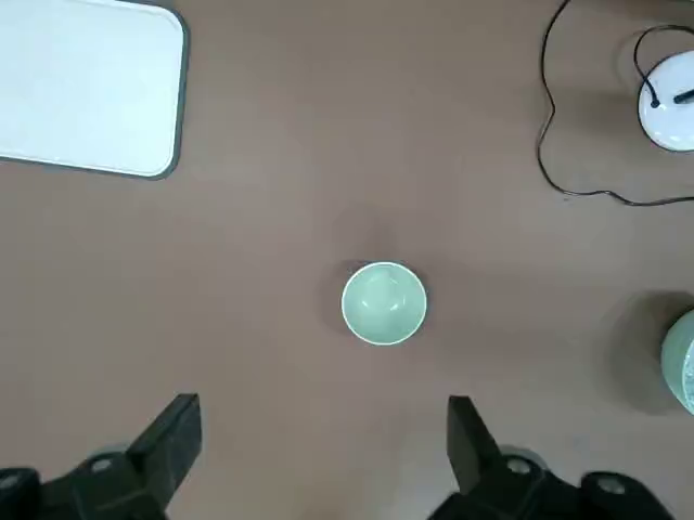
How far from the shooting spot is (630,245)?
2.099ft

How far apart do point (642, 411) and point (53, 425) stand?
0.949m

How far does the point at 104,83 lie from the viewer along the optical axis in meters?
0.606

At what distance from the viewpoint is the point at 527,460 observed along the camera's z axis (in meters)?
0.097

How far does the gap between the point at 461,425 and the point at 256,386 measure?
1.948 feet

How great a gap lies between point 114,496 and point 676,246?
0.786 metres

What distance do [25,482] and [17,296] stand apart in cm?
71.1

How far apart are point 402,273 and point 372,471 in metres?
0.334

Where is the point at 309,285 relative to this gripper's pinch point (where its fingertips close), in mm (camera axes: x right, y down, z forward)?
(-52, -21, 492)

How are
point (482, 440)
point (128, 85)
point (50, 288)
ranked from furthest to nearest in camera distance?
point (50, 288)
point (128, 85)
point (482, 440)

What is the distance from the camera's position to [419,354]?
2.166 ft

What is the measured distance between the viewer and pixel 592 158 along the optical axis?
0.624 meters

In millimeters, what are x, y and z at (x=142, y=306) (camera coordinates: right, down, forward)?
(-320, 62, 651)

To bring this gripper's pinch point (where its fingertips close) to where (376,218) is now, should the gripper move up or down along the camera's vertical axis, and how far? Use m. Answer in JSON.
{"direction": "up", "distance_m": 0.123}

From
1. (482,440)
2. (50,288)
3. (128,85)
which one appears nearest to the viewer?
(482,440)

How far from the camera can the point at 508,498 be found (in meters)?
0.083

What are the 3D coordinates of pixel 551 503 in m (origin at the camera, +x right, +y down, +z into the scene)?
(0.044, 0.052, 0.090)

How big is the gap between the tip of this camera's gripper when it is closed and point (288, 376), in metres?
0.530

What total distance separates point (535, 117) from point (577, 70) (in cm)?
8.9

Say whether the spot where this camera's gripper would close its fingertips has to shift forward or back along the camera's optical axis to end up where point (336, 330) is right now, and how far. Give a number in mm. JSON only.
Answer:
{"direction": "forward", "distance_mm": 500}

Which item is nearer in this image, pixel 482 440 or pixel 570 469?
pixel 482 440

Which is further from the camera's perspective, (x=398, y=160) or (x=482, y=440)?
(x=398, y=160)

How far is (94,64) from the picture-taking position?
0.603 meters

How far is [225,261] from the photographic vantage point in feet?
2.109

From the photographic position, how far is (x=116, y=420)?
672 millimetres

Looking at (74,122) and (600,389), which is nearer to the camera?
(74,122)

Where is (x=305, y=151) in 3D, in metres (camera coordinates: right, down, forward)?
(-0.064, -0.170, 0.624)
